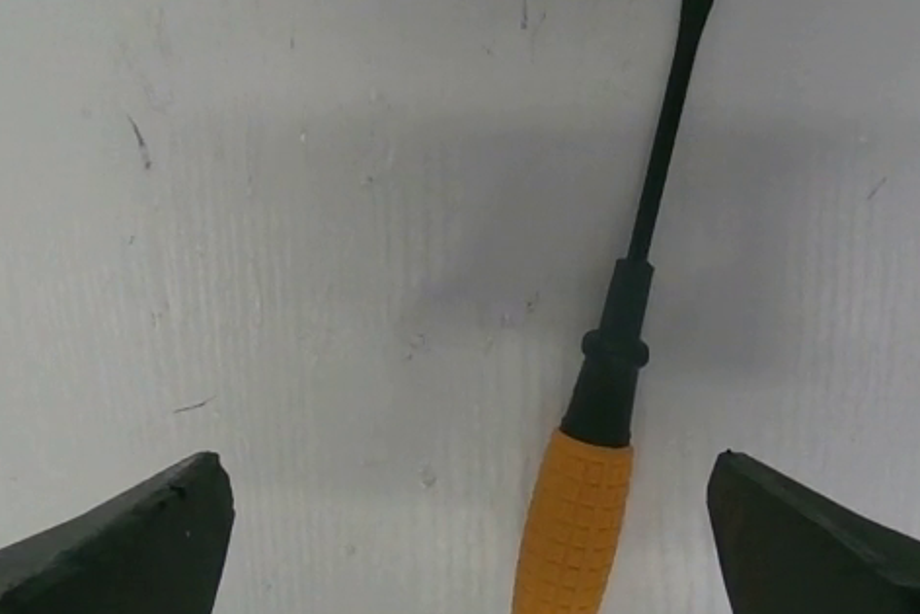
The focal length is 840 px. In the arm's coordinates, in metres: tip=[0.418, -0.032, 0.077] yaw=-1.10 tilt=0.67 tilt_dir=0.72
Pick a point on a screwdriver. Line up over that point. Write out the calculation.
Screwdriver: pixel (587, 478)
Spot straight below the gripper: (516, 376)
Offset right in the image ~ 0.019 m
Offset up in the image ~ -0.018 m
Image right, in the arm's axes = (cos(yaw), sin(yaw)) = (cos(-1.10), sin(-1.10)) = (0.454, -0.891)
Image up, in the arm's axes = (-sin(yaw), cos(yaw)) = (0.891, 0.454)
Move = offset right * image right + offset up * image up = 0.019 * (0.454, -0.891) + (-0.018) * (0.891, 0.454) = (-0.007, -0.025) m
New position = tip + move = (0.418, -0.032) + (-0.007, -0.025) = (0.411, -0.057) m
Length of the move = sqrt((-0.007)**2 + (-0.025)**2) = 0.026 m
Lined up already (within 0.02 m)? 0.026 >= 0.02, so no
